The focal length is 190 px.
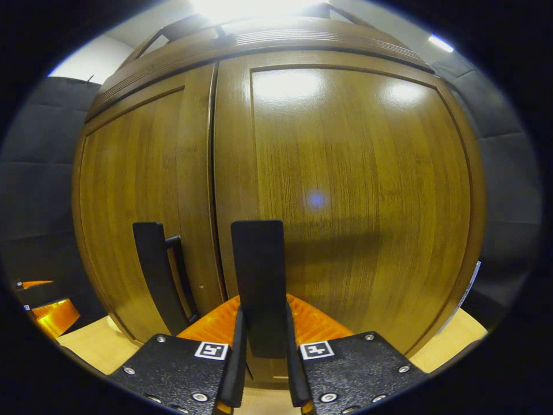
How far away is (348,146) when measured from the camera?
126 millimetres

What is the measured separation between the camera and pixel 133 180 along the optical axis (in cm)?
14.5

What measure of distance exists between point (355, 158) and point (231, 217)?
4.19 inches

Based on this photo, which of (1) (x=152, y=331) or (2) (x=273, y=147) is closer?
(2) (x=273, y=147)

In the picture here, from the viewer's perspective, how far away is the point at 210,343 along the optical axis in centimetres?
5.9

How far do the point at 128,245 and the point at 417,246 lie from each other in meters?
0.286

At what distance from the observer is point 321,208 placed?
0.426 feet

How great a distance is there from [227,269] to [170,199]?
0.277 feet

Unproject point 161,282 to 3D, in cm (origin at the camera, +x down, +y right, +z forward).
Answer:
(6.1, -8.3, 10.4)

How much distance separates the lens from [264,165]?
0.132 metres

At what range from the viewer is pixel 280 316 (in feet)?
0.311

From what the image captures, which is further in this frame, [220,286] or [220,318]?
[220,286]

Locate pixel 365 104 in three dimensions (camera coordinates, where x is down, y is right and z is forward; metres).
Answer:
(-0.100, 0.078, 0.122)

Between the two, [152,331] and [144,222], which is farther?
[152,331]

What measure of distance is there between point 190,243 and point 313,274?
4.08 inches

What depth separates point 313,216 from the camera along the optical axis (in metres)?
0.131

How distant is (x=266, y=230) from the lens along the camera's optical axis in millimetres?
94

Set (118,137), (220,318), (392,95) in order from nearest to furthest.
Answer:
(220,318)
(392,95)
(118,137)

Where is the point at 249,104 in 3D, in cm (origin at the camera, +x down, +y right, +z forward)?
(-9.7, -2.1, 13.0)

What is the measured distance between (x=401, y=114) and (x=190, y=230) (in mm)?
220

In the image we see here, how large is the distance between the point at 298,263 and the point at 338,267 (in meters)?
0.032

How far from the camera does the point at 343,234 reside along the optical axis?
0.130 m

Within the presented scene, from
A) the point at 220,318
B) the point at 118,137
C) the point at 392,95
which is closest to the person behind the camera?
the point at 220,318
